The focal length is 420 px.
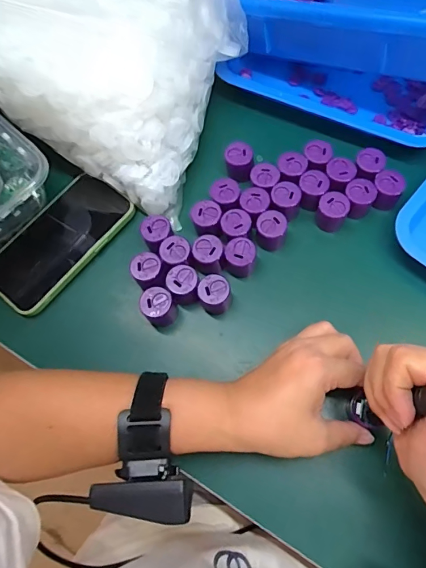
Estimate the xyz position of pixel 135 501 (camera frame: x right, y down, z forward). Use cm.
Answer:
(-5.4, 15.4, 30.1)

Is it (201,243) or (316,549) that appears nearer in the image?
(316,549)

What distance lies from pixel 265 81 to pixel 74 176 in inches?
9.38

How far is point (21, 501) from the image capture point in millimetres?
292

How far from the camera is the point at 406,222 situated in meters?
0.370

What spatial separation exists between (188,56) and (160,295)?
219 mm

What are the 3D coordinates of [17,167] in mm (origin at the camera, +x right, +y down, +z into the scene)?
(-184, -111, 406)

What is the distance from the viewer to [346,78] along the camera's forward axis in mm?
474

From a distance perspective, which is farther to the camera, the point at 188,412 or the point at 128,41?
the point at 128,41

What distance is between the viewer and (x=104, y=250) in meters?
0.419

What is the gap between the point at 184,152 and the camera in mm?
412

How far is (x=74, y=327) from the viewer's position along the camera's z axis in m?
0.420

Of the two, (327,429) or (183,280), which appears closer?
(327,429)

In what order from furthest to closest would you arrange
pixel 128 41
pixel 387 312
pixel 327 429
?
pixel 387 312
pixel 128 41
pixel 327 429

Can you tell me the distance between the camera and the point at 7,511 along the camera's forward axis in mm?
274

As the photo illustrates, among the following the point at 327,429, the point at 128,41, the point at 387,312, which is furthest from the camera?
the point at 387,312

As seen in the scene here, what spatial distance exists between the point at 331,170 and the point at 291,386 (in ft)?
0.714

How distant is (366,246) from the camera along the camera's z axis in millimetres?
408

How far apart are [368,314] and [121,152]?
282 mm

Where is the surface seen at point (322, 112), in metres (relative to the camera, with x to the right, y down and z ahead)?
(0.121, -0.189, 0.446)

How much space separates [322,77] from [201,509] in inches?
19.92

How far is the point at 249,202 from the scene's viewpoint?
39.3 centimetres

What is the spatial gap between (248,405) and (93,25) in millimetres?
338
